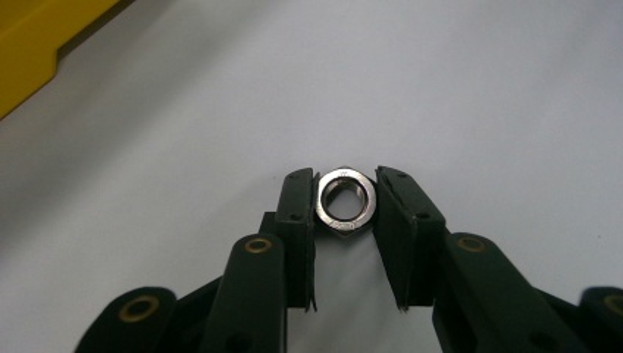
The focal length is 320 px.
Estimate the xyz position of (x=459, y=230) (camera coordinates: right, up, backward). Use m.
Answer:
(0.050, -0.018, -0.107)

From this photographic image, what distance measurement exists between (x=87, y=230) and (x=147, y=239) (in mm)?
23

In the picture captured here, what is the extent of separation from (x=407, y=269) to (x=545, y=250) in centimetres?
6.5

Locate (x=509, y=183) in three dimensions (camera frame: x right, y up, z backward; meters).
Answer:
(0.070, -0.003, -0.112)

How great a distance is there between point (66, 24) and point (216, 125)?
0.071 metres

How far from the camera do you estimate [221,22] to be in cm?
13.9

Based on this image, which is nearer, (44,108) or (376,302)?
(376,302)

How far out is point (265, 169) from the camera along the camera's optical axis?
0.116 meters

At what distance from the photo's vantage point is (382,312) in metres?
0.100

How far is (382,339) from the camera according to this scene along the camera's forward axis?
9.8cm

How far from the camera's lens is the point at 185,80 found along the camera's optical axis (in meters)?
0.130

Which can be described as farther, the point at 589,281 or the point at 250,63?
the point at 250,63

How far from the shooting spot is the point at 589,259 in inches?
4.03

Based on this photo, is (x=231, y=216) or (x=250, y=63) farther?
(x=250, y=63)

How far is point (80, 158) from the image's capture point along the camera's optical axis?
0.395 feet

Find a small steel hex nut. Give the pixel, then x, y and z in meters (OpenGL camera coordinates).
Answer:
(343, 205), at (0.010, -0.009, -0.100)

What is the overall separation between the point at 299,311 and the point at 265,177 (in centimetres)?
4.7

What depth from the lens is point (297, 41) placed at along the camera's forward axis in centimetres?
13.4
